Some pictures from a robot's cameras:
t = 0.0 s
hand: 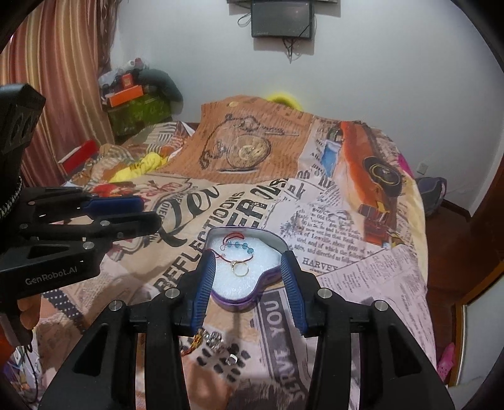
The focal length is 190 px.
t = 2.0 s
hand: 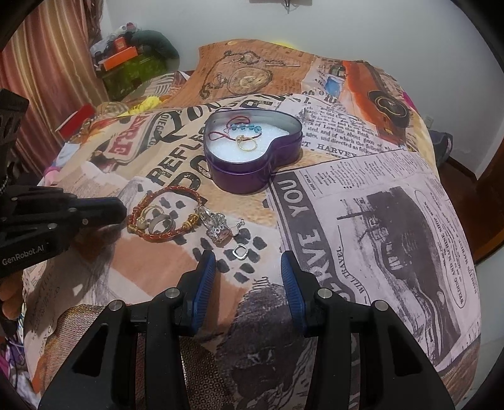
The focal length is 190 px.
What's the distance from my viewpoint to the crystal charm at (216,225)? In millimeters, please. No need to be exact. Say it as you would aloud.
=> One hundred forty-nine millimetres.
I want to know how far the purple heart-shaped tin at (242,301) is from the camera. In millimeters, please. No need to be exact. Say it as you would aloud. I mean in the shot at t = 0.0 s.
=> One hundred seventy-six millimetres.
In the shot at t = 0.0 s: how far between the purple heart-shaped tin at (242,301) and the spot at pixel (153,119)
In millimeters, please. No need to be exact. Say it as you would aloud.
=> One thousand six hundred ninety-nine millimetres.
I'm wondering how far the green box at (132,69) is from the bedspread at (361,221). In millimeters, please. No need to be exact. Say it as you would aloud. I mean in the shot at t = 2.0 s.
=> One thousand seven hundred millimetres.
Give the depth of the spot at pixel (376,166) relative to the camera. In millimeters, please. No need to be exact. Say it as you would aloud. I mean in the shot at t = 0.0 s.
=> Five hundred one millimetres.
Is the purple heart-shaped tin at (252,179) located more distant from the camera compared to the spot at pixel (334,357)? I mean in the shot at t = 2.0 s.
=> Yes.
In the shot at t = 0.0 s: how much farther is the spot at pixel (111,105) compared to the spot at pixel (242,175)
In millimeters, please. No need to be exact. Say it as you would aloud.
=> Five hundred ninety-four millimetres.
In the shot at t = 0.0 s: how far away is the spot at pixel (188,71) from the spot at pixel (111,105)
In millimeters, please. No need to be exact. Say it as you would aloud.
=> Six hundred ninety-two millimetres.
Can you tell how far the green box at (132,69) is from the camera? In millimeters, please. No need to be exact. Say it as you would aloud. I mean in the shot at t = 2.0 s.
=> One thousand twenty-three millimetres.
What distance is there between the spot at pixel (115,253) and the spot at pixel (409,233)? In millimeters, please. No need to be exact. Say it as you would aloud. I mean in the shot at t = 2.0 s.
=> Two hundred forty-three millimetres.
